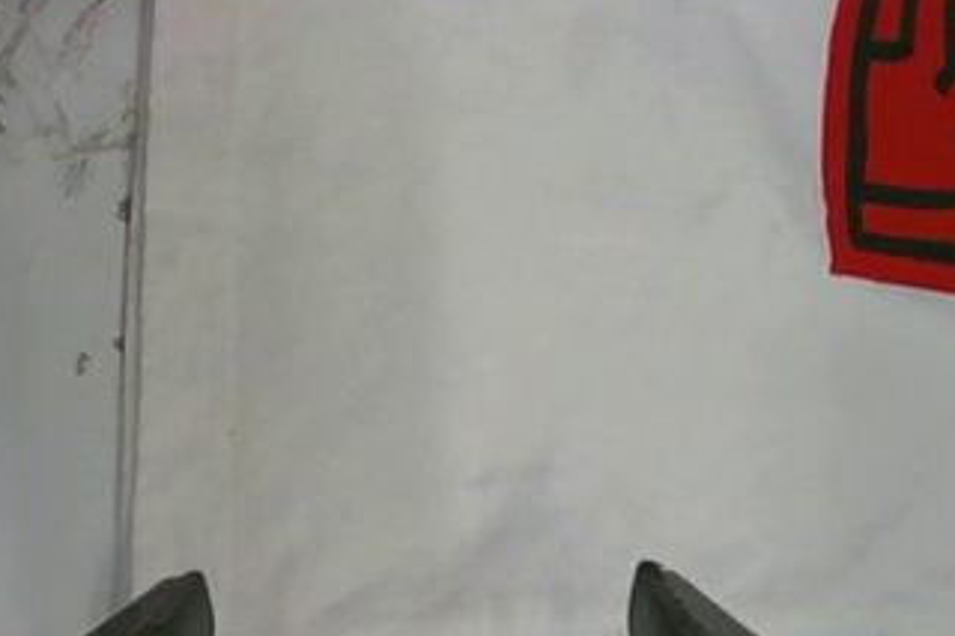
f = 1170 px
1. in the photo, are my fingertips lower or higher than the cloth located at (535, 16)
lower
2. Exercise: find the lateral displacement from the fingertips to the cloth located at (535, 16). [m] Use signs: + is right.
0.034
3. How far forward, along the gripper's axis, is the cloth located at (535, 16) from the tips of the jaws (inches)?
9.3
